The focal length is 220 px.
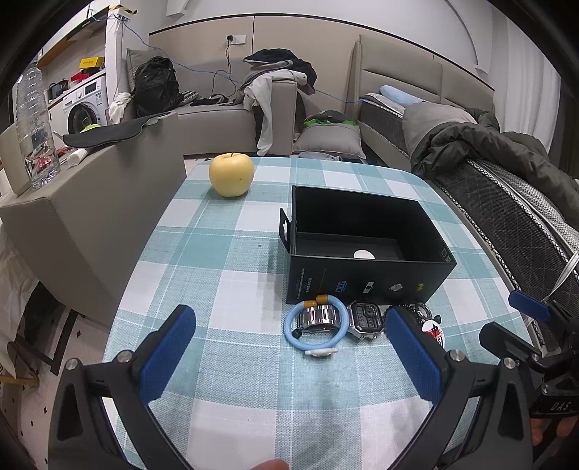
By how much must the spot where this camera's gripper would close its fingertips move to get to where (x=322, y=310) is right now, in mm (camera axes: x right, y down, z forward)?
(31, 24, 68)

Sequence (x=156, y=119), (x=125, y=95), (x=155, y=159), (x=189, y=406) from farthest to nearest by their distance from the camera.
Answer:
1. (x=125, y=95)
2. (x=155, y=159)
3. (x=156, y=119)
4. (x=189, y=406)

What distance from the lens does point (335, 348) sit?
0.178 m

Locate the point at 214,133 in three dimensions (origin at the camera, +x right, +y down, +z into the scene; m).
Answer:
(-0.460, -0.695, 1.192)

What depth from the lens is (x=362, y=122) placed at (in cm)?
149.5

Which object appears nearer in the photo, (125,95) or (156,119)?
(156,119)

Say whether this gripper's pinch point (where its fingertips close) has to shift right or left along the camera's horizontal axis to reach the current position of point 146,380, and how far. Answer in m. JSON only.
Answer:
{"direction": "left", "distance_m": 0.049}

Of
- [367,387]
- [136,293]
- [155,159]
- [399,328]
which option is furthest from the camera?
[155,159]

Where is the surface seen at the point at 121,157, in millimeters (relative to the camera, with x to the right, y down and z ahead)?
(-257, -138, 250)

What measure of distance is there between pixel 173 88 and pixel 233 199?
4.735 feet

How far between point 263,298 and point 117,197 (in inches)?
10.52

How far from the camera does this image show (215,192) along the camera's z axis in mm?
374

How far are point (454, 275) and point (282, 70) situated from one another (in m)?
1.347

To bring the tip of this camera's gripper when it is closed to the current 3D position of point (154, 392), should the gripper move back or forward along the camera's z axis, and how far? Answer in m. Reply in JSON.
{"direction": "back", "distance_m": 0.073}

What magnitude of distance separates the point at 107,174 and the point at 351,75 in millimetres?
1964

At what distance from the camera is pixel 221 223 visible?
31.3 cm

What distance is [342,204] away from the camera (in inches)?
10.76

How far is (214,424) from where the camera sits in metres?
0.130

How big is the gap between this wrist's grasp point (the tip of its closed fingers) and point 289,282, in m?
0.072

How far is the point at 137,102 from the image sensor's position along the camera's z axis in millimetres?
1007

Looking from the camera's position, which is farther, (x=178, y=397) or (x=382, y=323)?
(x=382, y=323)

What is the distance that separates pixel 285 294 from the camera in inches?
9.24

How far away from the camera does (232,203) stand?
0.350 metres

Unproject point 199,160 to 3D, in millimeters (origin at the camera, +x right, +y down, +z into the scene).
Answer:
(-582, -561, 1295)

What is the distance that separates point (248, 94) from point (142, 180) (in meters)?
1.011

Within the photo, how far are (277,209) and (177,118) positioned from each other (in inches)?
12.63

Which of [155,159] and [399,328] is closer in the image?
[399,328]
